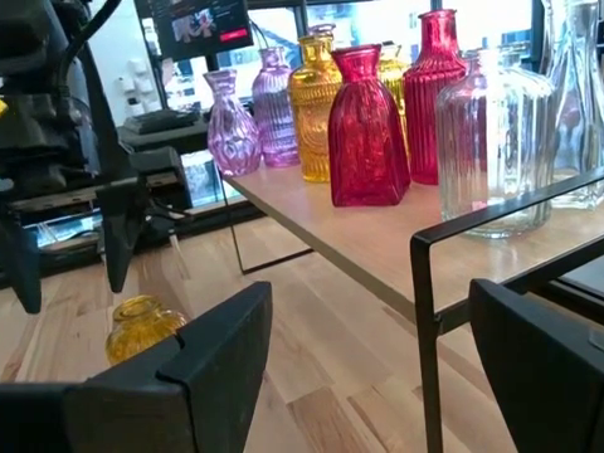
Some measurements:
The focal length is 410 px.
> Would the tool's pointing direction hit within 0.031 m of the yellow vase located at (316,79)?
no
> Along the approach axis only, how far from the fingertips to the red vase located at (369,171) in meters?
0.195
> how far in front of the tool tip is the yellow vase located at (316,79), along the approach
Use meters.
0.285
